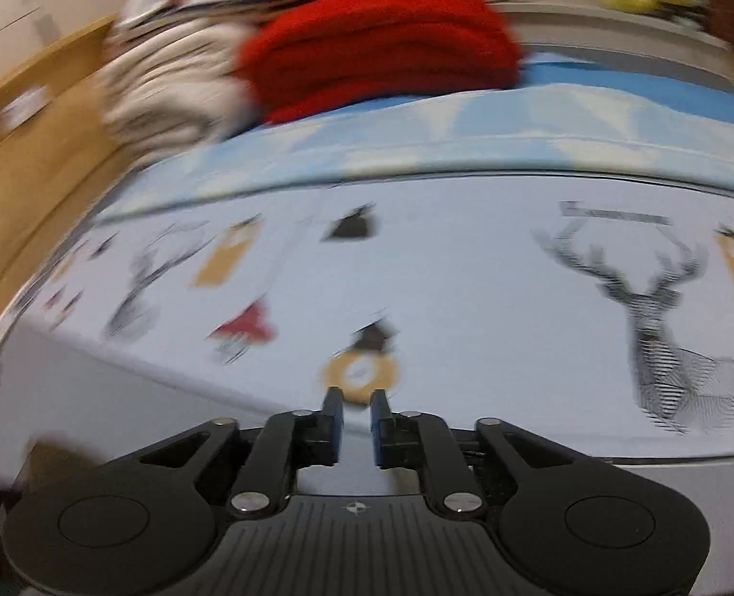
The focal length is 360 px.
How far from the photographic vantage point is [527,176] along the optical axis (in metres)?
0.395

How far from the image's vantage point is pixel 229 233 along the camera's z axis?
49.1 centimetres

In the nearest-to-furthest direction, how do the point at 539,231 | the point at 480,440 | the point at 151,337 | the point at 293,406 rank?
1. the point at 480,440
2. the point at 293,406
3. the point at 539,231
4. the point at 151,337

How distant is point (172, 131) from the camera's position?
788 mm

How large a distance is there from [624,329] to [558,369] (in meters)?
0.072

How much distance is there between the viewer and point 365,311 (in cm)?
32.7

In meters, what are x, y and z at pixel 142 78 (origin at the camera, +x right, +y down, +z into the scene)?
(-0.600, -0.605, 0.702)

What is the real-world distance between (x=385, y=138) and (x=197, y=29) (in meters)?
0.588

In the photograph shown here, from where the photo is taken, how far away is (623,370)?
0.217 meters

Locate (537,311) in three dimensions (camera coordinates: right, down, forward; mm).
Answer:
(141, 10, 275)

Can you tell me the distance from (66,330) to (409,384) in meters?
0.629

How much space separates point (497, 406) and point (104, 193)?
124.3 cm

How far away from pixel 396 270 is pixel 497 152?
23.5 centimetres

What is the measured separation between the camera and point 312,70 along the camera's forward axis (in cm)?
61.2

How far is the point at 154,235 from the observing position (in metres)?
0.591

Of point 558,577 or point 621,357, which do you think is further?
point 621,357

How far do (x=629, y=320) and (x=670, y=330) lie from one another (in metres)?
0.042

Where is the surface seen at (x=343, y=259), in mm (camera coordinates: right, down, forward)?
(-25, -40, 382)

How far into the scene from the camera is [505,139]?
1.476 ft

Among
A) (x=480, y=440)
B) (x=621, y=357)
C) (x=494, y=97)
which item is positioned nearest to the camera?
(x=480, y=440)

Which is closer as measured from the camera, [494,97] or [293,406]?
[293,406]

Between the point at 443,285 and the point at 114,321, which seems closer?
the point at 443,285

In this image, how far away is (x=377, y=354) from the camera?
0.959 ft
